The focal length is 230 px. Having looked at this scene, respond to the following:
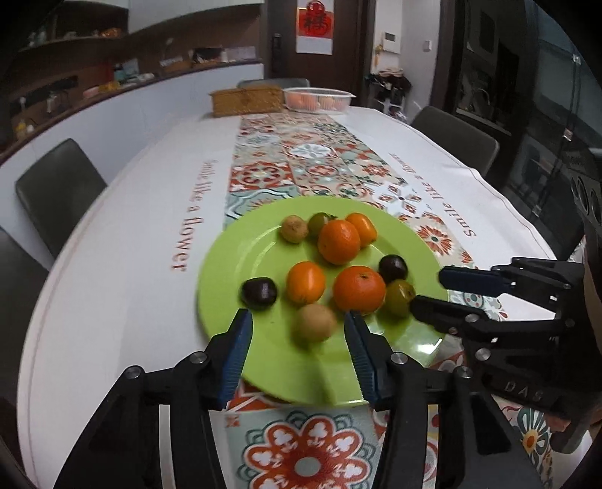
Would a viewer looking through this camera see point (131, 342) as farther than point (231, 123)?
No

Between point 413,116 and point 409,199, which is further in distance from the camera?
point 413,116

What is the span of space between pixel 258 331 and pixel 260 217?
12.3 centimetres

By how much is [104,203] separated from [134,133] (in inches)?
48.99

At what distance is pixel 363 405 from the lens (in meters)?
0.132

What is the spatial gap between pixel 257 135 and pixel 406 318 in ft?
1.660

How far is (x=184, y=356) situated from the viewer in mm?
153

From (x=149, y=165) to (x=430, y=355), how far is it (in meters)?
0.573

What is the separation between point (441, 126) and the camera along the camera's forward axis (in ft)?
1.831

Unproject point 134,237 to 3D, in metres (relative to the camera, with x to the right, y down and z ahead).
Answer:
(-0.214, -0.024, 0.246)

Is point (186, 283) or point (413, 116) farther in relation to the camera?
point (413, 116)

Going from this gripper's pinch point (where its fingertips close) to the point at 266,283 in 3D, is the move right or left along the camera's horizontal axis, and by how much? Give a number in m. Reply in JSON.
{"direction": "left", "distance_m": 0.024}

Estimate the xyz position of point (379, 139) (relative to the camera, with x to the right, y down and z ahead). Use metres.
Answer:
(0.211, -0.302, 0.521)

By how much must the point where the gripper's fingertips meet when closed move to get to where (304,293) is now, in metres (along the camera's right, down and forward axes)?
(0.005, -0.007, 0.038)

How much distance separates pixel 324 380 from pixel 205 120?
0.845 metres

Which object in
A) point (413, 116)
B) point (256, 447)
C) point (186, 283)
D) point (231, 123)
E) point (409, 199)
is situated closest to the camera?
point (256, 447)

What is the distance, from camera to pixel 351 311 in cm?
11.6

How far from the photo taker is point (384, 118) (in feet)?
2.446

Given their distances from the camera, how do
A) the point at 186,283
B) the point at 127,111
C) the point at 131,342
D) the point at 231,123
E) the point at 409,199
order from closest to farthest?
1. the point at 131,342
2. the point at 186,283
3. the point at 409,199
4. the point at 231,123
5. the point at 127,111

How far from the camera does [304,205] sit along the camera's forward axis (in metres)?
0.257

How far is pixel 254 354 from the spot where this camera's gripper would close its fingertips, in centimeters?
4.5

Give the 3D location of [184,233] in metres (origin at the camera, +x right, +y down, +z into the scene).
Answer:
(-0.136, -0.026, 0.251)

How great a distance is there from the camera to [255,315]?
173 millimetres

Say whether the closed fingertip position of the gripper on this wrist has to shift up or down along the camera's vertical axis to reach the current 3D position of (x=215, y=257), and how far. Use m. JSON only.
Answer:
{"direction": "up", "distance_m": 0.033}

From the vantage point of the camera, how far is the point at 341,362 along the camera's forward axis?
0.146m

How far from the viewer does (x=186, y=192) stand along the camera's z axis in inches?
12.51

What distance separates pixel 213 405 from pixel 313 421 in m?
0.094
